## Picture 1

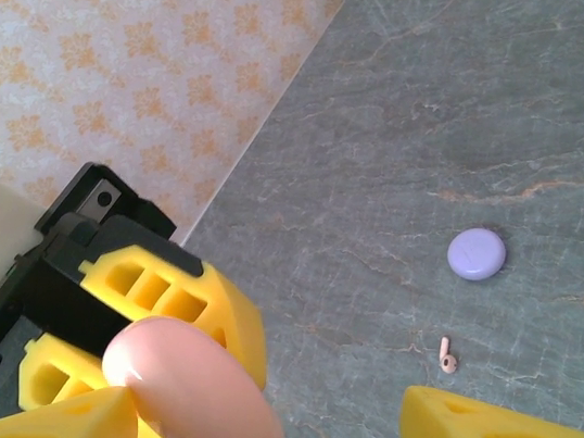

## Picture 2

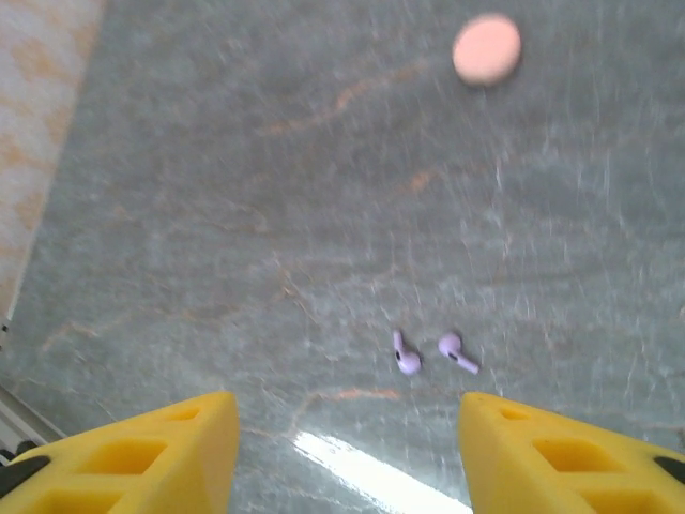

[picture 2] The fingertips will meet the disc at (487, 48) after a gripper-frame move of 10.4 cm to the right, 7.4 cm up and 27.6 cm forward.
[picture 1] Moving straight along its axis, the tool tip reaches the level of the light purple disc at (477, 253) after 27.2 cm.
